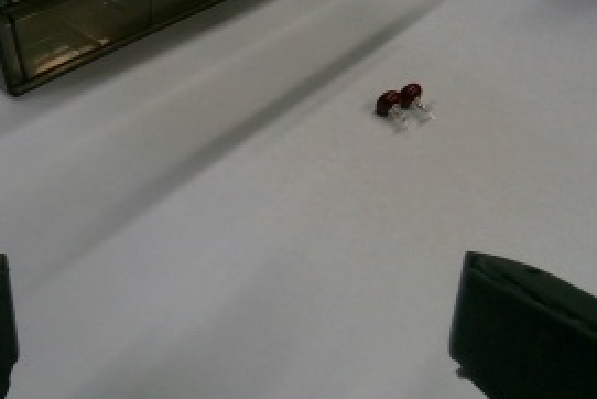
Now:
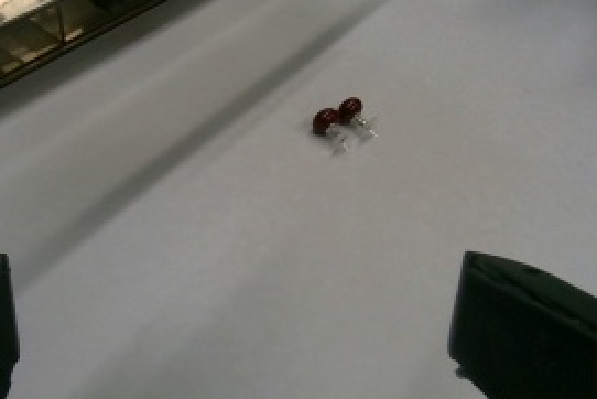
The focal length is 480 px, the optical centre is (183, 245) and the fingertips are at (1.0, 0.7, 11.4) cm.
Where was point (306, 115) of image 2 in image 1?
[371, 96]
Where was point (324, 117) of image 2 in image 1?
[388, 99]
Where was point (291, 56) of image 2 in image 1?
[354, 47]
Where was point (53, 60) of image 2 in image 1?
[142, 38]
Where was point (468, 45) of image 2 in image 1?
[515, 46]
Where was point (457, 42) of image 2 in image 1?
[505, 44]
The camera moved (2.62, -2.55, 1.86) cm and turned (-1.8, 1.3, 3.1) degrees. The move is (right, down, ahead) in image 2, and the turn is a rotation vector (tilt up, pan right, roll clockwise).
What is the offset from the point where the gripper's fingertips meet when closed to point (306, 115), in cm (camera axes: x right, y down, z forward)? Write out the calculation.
In image 1: (371, 96)
Lens distortion: small
With the camera's turn undone = (371, 96) rotated by (1.8, -1.3, -3.1) degrees = (352, 71)
Shift in x = 352 - 306 = 46 px
Pixels from centre = 352 - 183 = 169 px
Depth = (focal length × move right - pixels from centre × move ahead) / shift = (480 × 2.62 - 169 × 1.86) / 46 = (1257.6 - 314.34) / 46 = 943.26 / 46 = 20.5 cm
Right of the camera = (x - centre x) × depth / focal length = (306 - 183) × 20.5 / 480 = 5.3 cm
Down from the camera = (y - centre y) × depth / focal length = (115 - 245) × 20.5 / 480 = -5.6 cm
Offset = (right, down, depth) - fingertips = (5.3, -5.6, 20.5) - (1.0, 0.7, 11.4) = (4.3, -6.3, 9.1) cm
Between the fingers? no
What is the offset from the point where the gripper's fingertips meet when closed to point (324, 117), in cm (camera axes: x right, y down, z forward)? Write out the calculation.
In image 1: (388, 99)
Lens distortion: small
With the camera's turn undone = (388, 99) rotated by (1.8, -1.3, -3.1) degrees = (369, 73)
Shift in x = 369 - 324 = 45 px
Pixels from centre = 369 - 183 = 186 px
Depth = (focal length × move right - pixels from centre × move ahead) / shift = (480 × 2.62 - 186 × 1.86) / 45 = (1257.6 - 345.96) / 45 = 911.64 / 45 = 20.3 cm
Right of the camera = (x - centre x) × depth / focal length = (324 - 183) × 20.3 / 480 = 6.0 cm
Down from the camera = (y - centre y) × depth / focal length = (117 - 245) × 20.3 / 480 = -5.4 cm
Offset = (right, down, depth) - fingertips = (6.0, -5.4, 20.3) - (1.0, 0.7, 11.4) = (5.0, -6.1, 8.9) cm
Between the fingers? no
